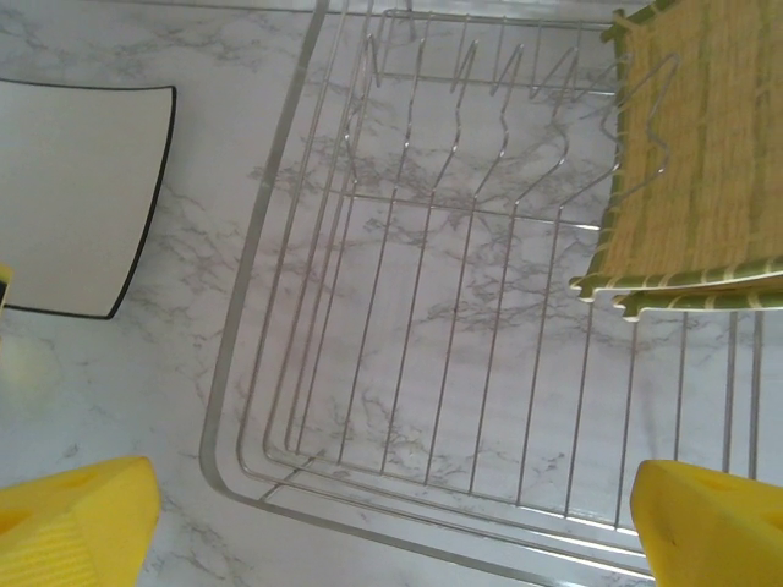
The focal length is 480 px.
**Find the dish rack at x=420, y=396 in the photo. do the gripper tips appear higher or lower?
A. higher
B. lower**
B

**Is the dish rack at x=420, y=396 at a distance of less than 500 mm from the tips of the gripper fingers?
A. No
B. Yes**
B

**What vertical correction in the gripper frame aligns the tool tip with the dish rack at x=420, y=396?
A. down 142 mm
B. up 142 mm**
A

